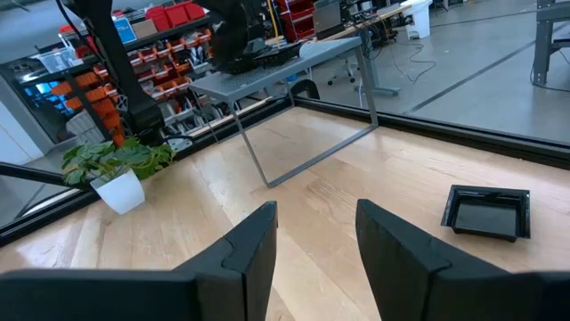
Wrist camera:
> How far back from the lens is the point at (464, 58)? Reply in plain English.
Around 2965 mm.
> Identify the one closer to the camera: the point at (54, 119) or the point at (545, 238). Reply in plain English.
The point at (545, 238).
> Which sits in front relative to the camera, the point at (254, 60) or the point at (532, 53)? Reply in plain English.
It's the point at (254, 60).
